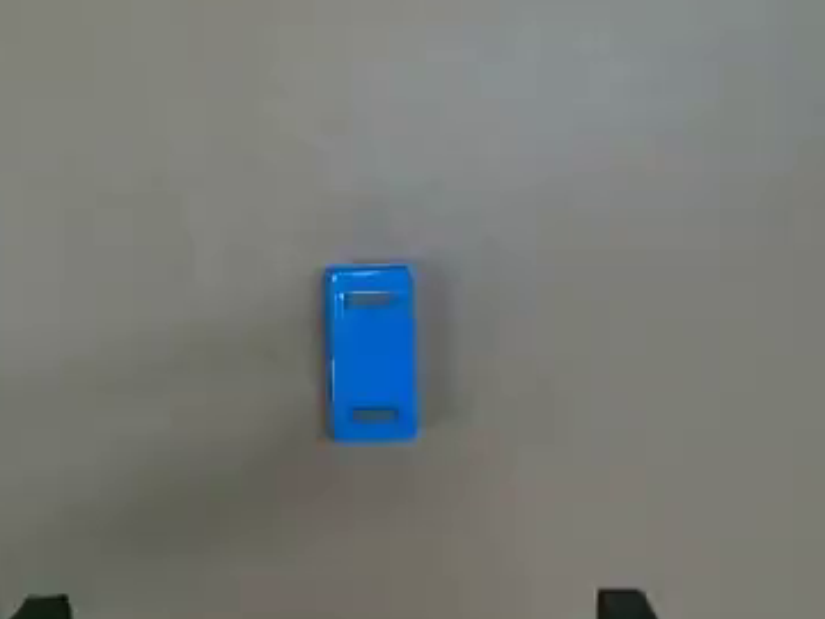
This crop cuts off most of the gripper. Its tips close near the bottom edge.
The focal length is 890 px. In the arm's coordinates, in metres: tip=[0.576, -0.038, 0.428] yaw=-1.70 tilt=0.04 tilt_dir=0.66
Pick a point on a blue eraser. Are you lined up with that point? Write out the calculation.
Blue eraser: at (367, 294)
Spot straight below the gripper: (398, 319)
Error right in the image: about -0.018 m
Error up in the image: about 0.015 m
Image right, in the arm's axes = (cos(yaw), sin(yaw)) = (cos(-1.70), sin(-1.70)) = (-0.129, -0.992)
Image up, in the arm's axes = (-sin(yaw), cos(yaw)) = (0.992, -0.129)
Move = error right * image right + error up * image up = -0.018 * (-0.129, -0.992) + 0.015 * (0.992, -0.129) = (0.017, 0.016) m
Target = tip + move = (0.576, -0.038) + (0.017, 0.016) = (0.593, -0.022) m
Length of the move = sqrt(0.017^2 + 0.016^2) = 0.023 m
Lined up (within 0.02 m)? 0.023 >= 0.02, so no
